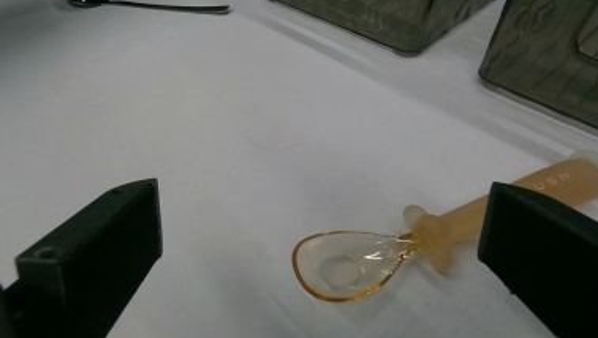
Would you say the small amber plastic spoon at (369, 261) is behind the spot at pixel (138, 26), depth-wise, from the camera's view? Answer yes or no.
No
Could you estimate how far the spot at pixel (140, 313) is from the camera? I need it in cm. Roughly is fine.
~13 centimetres
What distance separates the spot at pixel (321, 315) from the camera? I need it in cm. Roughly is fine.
~12 centimetres
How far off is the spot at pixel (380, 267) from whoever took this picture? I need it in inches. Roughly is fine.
~5 inches
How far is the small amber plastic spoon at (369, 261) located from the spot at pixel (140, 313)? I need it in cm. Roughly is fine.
~9 centimetres
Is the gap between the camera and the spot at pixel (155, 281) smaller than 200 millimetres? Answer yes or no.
Yes
